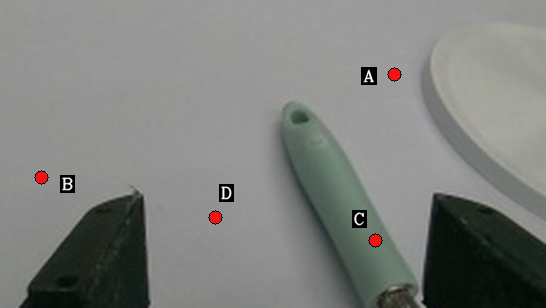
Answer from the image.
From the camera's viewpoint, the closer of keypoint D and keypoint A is keypoint D.
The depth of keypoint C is 20.4 centimetres.
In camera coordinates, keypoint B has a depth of 22.0 centimetres.
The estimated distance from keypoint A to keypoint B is 22.9 centimetres.
